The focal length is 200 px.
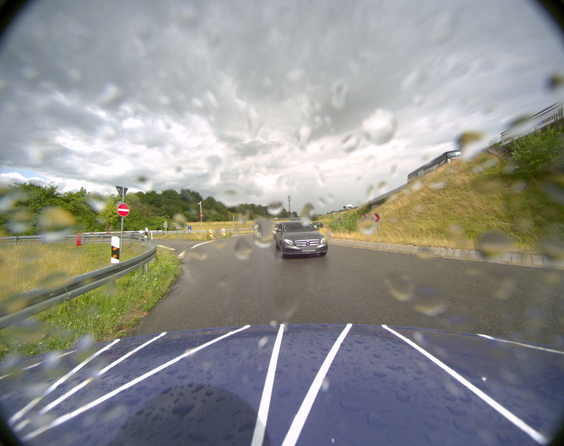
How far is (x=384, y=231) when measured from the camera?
1376 cm

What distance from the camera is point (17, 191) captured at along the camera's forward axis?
1224 inches

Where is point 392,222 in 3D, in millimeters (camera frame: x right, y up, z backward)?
(7966, 223, -14426)

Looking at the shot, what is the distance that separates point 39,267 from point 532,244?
2045cm

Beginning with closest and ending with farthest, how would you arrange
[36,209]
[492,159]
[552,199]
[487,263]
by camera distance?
[487,263] → [552,199] → [492,159] → [36,209]

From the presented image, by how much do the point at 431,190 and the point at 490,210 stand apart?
544cm

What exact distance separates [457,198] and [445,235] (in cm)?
371

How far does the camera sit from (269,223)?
258ft

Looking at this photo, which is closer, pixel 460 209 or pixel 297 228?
pixel 297 228

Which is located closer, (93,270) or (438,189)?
(93,270)

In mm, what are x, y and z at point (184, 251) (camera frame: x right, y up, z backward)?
(-5673, -1531, -11396)

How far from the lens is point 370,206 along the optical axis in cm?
6130

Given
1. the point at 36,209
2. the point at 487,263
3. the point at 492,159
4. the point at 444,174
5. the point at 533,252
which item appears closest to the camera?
the point at 487,263

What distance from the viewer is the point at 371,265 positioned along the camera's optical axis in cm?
679

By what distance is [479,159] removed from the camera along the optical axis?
13740 millimetres

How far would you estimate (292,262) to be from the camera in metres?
7.71

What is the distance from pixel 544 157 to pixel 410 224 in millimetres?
6442

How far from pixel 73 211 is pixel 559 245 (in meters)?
53.6

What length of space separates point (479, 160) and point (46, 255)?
2682cm

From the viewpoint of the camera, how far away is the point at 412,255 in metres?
7.63

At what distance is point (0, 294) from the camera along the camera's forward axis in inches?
221

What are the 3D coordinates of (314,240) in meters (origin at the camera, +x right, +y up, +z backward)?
(1.24, -0.58, -7.73)
